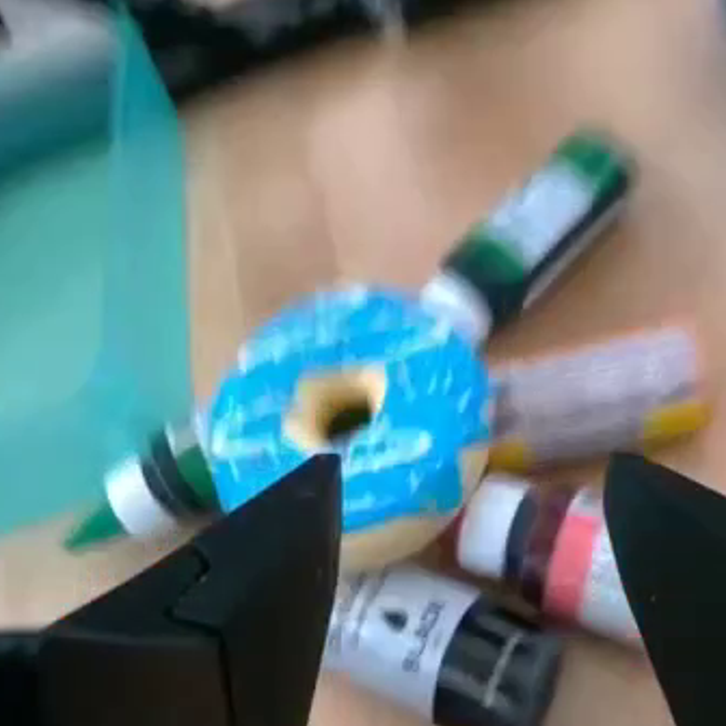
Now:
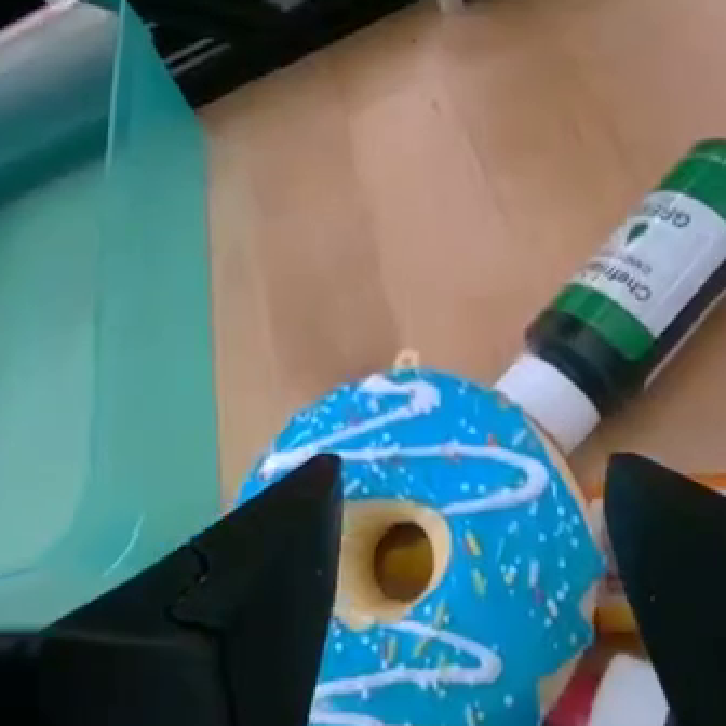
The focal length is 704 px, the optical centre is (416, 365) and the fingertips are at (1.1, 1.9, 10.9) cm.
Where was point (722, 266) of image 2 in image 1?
[581, 223]
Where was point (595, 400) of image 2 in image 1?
[490, 317]
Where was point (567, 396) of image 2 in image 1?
[469, 310]
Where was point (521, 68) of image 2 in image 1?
[451, 79]
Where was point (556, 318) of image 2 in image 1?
[463, 260]
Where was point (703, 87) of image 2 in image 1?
[587, 103]
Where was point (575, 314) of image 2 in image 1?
[476, 252]
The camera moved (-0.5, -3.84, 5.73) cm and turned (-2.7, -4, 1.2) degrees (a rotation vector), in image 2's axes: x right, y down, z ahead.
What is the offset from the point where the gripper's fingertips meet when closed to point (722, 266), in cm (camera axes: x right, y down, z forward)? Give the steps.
Same point in image 1: (581, 223)
Lens distortion: small
With the camera's turn undone = (581, 223) rotated by (2.7, 4, -1.2) degrees = (632, 181)
Shift in x = 632 - 722 = -90 px
Pixels from centre = 632 - 416 = 216 px
Depth = (focal length * move right - pixels from centre * move ahead) / shift = (704 * (-0.5) - 216 * 5.73) / (-90) = (-352 - 1237.68) / (-90) = -1589.68 / (-90) = 17.7 cm
Right of the camera = (x - centre x) * depth / focal length = (722 - 416) * 17.7 / 704 = 7.7 cm
Down from the camera = (y - centre y) * depth / focal length = (266 - 365) * 17.7 / 704 = -2.5 cm
From the fingertips = (right, down, depth) - fingertips = (7.7, -2.5, 17.7) - (1.1, 1.9, 10.9) = (6.6, -4.4, 6.8) cm
Would closing now pinch that exact spot? no
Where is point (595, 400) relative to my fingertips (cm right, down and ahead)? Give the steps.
Same point in image 1: (490, 317)
Lens distortion: small
With the camera's turn undone = (490, 317) rotated by (2.7, 4, -1.2) degrees = (539, 281)
Shift in y = 281 - 400 = -119 px
Pixels from centre = 281 - 365 = -84 px
Depth = (focal length * move down - pixels from centre * move ahead) / shift = (704 * (-3.84) - (-84) * 5.73) / (-119) = (-2703.36 - (-481.32)) / (-119) = -2222.04 / (-119) = 18.7 cm
Right of the camera = (x - centre x) * depth / focal length = (595 - 416) * 18.7 / 704 = 4.8 cm
Down from the camera = (y - centre y) * depth / focal length = (400 - 365) * 18.7 / 704 = 0.9 cm
From the fingertips = (right, down, depth) - fingertips = (4.8, 0.9, 18.7) - (1.1, 1.9, 10.9) = (3.7, -1.0, 7.8) cm
Would closing now pinch that exact spot? no
